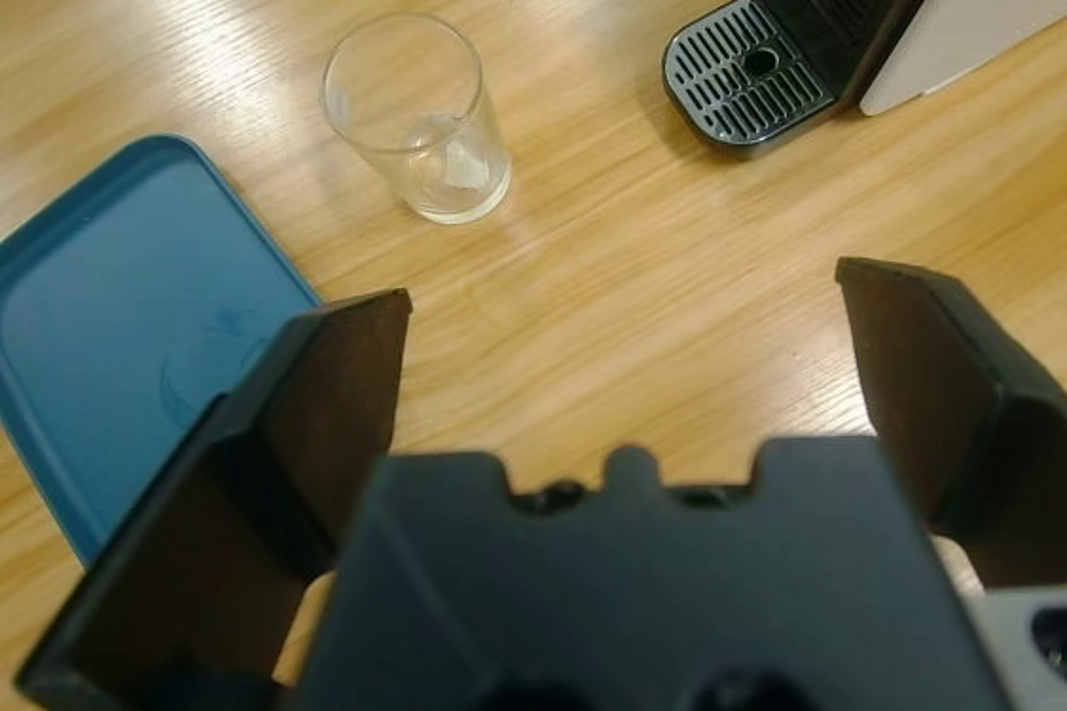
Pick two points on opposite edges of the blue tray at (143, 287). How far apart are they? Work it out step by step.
Real size: about 17.0 cm
Edges: (8, 431), (262, 229)
Size in pixels = sqrt((262 - 8)^2 + (431 - 229)^2) = 325 px
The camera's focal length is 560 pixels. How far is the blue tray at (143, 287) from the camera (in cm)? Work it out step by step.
Depth = focal length * real size / size in pixels = 560 * 17.0 / 325 = 29.3 cm
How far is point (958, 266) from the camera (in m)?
0.31
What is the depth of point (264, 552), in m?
0.08
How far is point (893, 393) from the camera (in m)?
0.10
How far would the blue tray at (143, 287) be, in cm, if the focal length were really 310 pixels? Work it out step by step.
Depth = focal length * real size / size in pixels = 310 * 17.0 / 325 = 16.2 cm
